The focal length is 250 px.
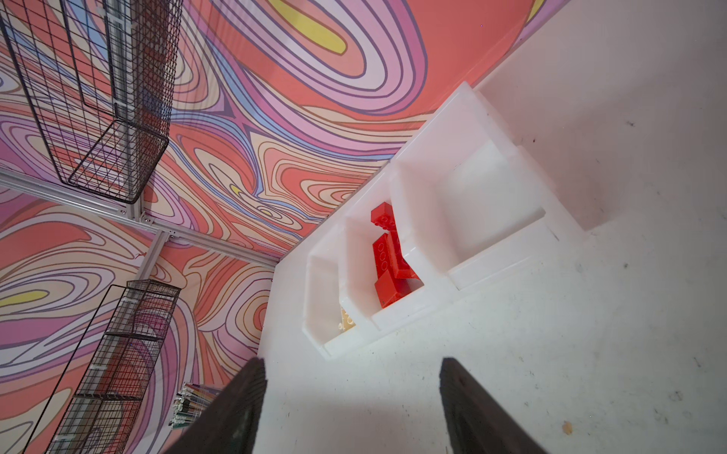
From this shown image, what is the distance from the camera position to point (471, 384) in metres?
0.075

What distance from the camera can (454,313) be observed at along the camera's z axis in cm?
28.3

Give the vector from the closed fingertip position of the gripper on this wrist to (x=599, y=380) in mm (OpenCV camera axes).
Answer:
(175, 49, 82)

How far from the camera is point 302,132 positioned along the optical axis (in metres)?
0.520

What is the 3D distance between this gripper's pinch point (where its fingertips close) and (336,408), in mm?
375

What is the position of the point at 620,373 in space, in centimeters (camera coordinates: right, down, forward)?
(18.2, 9.1, 16.9)

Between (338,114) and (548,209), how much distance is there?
1.254 feet

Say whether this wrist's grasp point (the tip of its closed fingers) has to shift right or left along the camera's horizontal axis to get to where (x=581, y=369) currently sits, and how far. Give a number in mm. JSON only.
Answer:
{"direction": "right", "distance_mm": 171}

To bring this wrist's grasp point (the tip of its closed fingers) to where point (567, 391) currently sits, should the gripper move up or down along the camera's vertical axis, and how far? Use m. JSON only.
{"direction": "down", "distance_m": 0.063}

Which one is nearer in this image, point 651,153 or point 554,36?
point 651,153

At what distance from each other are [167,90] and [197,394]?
0.613m

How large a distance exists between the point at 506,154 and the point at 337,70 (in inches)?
12.39

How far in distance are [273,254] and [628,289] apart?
92.8 cm

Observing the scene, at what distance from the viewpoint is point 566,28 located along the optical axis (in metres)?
0.283

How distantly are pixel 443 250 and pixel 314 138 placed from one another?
36.2cm

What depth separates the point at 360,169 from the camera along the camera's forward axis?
581 millimetres

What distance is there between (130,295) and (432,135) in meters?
0.863

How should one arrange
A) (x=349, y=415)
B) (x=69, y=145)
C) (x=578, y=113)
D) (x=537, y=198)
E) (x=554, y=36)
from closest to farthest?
(x=537, y=198) → (x=578, y=113) → (x=554, y=36) → (x=349, y=415) → (x=69, y=145)

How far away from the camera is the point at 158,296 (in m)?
0.754

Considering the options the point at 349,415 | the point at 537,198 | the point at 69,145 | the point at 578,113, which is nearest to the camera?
the point at 537,198

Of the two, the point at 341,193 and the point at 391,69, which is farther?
the point at 341,193

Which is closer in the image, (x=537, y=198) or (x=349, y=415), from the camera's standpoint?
(x=537, y=198)

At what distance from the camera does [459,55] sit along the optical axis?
378mm

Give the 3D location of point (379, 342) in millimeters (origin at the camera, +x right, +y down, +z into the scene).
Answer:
(45, 157, 367)

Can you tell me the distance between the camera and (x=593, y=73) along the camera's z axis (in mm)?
244

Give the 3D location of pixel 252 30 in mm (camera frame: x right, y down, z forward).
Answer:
(-144, -277, 383)

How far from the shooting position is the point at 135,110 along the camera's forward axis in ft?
1.496
